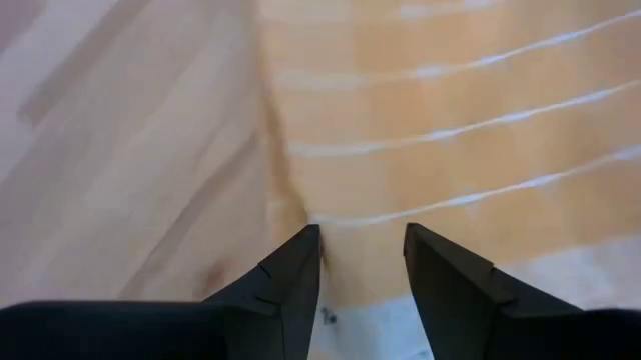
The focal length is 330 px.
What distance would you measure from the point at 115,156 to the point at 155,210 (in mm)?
34

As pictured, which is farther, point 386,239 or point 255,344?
point 386,239

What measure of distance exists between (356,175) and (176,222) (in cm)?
8.6

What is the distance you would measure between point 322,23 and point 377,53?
0.03 metres

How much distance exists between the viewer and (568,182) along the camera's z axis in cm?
15.4

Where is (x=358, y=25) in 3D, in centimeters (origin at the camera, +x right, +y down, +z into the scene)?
(1.8, -8.3, 17.0)

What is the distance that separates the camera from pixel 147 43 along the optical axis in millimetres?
169

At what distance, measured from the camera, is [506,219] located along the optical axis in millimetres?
151

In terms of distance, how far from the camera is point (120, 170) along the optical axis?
6.10 inches

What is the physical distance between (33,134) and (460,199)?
0.690 ft

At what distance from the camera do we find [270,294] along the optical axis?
0.200ft

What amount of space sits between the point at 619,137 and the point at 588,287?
75 millimetres

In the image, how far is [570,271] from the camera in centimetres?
14.5

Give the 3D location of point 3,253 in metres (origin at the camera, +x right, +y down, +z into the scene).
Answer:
(-0.146, 0.032, 0.147)

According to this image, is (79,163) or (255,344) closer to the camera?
(255,344)

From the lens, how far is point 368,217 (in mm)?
150

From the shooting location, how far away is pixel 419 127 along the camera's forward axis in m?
0.16

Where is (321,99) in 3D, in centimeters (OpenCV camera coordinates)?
(-0.1, -4.2, 16.1)

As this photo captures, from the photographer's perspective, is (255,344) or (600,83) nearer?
(255,344)

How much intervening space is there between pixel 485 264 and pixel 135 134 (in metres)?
0.16

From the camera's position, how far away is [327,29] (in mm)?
170
